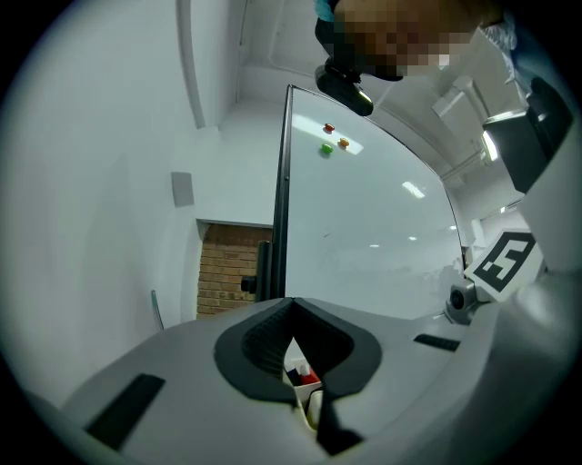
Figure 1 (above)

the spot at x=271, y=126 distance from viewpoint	121.4 centimeters.
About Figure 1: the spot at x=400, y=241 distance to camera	27.4 centimeters.
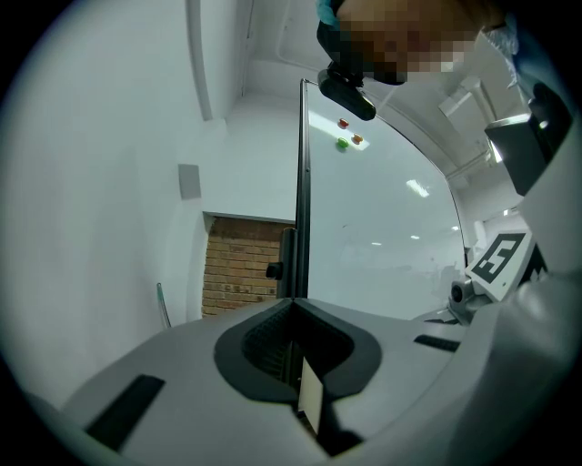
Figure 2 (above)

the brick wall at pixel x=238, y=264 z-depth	93.8 centimeters.
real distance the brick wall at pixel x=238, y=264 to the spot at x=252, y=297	26.2 centimeters.
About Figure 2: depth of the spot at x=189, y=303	67.7 centimeters.
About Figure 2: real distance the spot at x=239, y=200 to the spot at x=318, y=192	82.4 centimeters.
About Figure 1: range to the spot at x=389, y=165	36.1 centimeters.
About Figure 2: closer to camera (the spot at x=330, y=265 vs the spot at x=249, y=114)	The spot at x=330, y=265.
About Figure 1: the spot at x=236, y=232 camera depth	99.5 centimeters.
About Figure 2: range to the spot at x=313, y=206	21.1 centimeters.
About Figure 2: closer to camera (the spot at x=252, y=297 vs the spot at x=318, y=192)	The spot at x=318, y=192.
